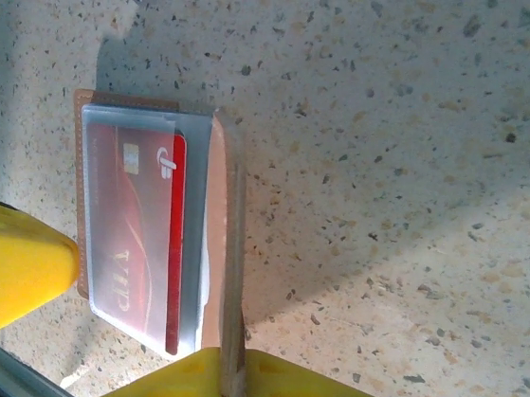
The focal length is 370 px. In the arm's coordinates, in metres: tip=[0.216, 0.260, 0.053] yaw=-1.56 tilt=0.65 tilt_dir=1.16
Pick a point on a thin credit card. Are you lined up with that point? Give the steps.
Thin credit card: pixel (137, 170)
Spot straight below the gripper: (306, 308)
Gap right in the image ≈ -0.058 m
Gap up in the image ≈ 0.047 m
Image right, in the arm's axes = (cos(yaw), sin(yaw)) = (cos(-1.56), sin(-1.56)) = (0.011, -1.000)
Image up, in the arm's axes = (-sin(yaw), cos(yaw)) = (1.000, 0.011)
Move = gap right × image right + gap up × image up = -0.058 × (0.011, -1.000) + 0.047 × (1.000, 0.011) = (0.046, 0.059) m
Target = tip + move = (0.216, 0.260) + (0.046, 0.059) = (0.262, 0.319) m
Length of the move = √(0.046² + 0.059²) = 0.075 m
Lined up (within 0.02 m)? 0.075 ≥ 0.02, so no
